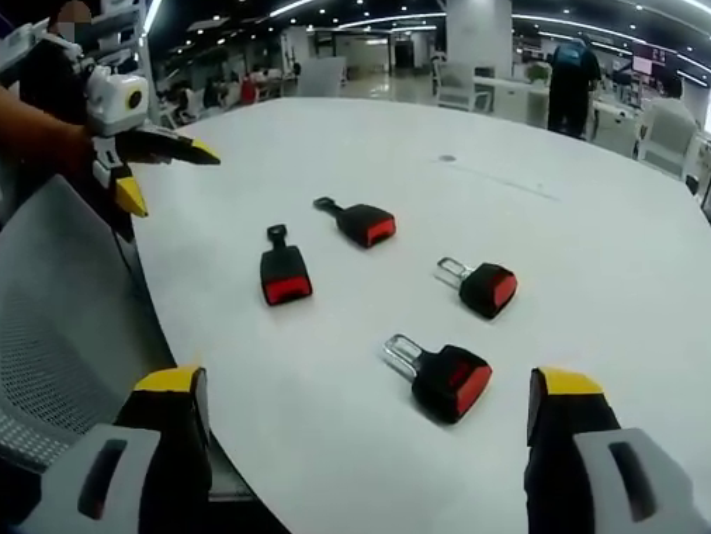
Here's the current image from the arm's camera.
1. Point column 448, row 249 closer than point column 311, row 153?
yes
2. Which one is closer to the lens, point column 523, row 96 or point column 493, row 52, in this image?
point column 523, row 96
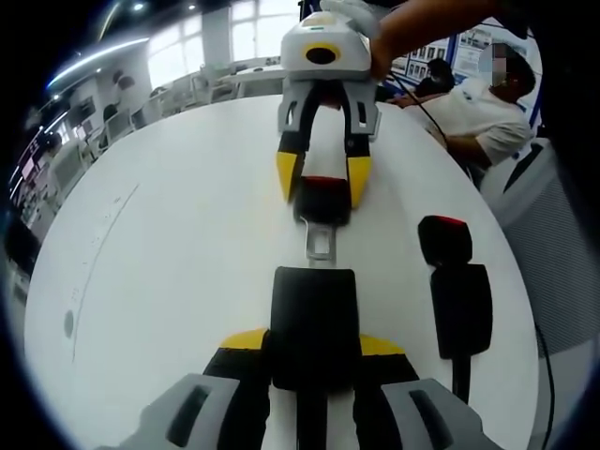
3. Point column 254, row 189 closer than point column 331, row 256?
no
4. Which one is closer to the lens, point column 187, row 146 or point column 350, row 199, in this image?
point column 350, row 199
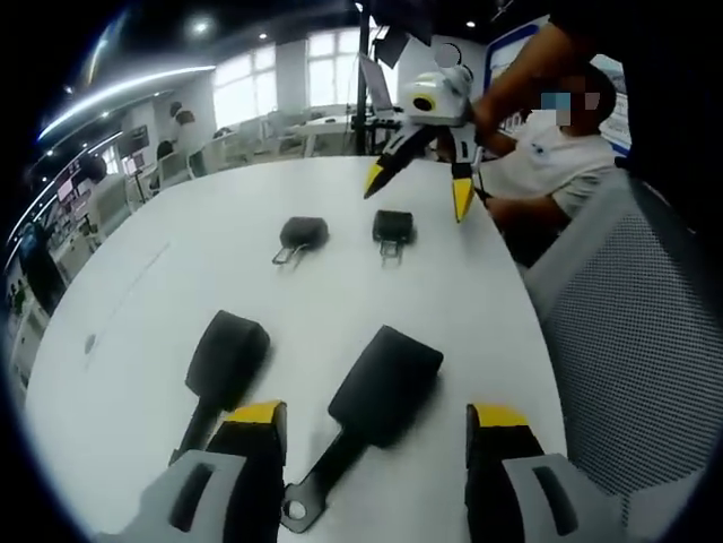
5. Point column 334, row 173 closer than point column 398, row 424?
no
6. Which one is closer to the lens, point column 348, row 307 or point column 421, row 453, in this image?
point column 421, row 453
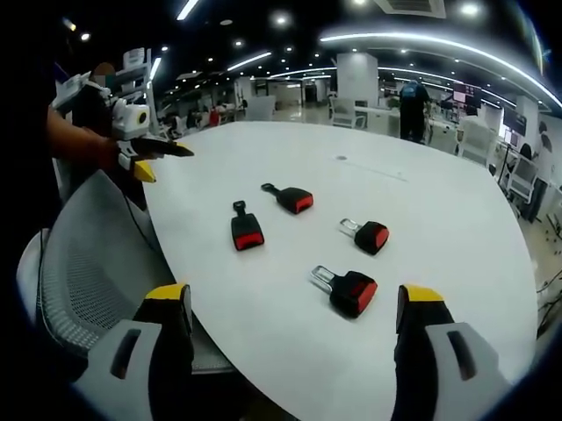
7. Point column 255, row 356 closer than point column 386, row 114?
yes
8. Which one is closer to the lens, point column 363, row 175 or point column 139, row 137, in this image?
point column 139, row 137
